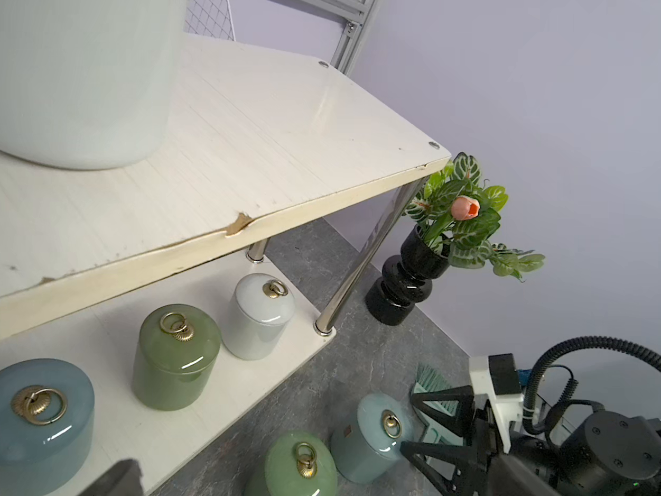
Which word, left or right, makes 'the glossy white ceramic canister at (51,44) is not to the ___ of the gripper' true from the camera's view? right
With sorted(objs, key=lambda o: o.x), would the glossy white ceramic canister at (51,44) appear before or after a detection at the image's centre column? before
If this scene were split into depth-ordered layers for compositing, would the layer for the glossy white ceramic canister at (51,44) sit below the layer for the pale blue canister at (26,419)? no
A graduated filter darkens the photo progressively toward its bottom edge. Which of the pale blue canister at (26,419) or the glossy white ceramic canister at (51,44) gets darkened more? the pale blue canister
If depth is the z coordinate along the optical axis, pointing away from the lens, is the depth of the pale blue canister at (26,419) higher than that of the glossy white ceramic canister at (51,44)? yes
